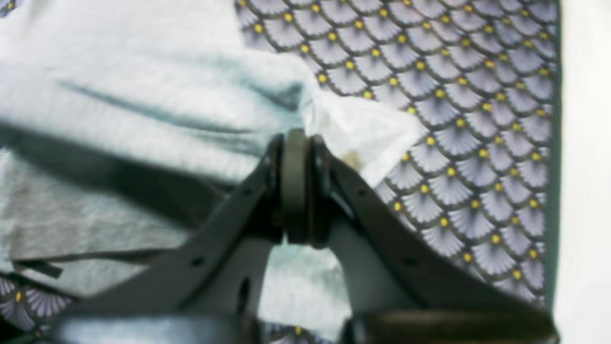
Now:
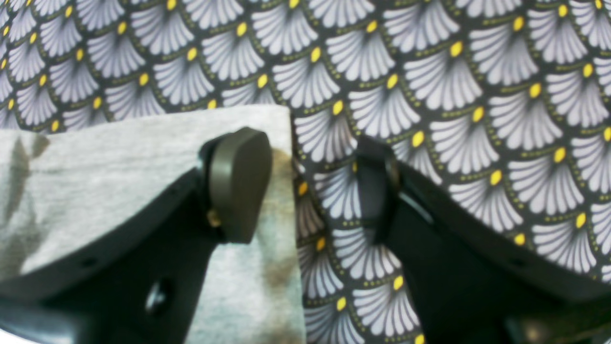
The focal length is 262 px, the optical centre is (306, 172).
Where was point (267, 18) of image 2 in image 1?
out of view
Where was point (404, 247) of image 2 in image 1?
on the gripper
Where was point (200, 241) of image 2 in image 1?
on the gripper
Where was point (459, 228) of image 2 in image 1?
on the gripper
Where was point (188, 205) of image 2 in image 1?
on the gripper
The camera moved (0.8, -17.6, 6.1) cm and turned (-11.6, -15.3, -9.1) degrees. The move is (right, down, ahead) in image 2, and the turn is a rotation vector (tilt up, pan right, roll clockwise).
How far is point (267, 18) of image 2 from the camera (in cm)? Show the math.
Match in image 1: out of view, so can't triangulate
Estimated depth ≈ 12.4 cm
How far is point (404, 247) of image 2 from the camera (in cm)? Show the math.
Match in image 1: it moves with the camera, so can't triangulate
Estimated depth ≈ 8.1 cm
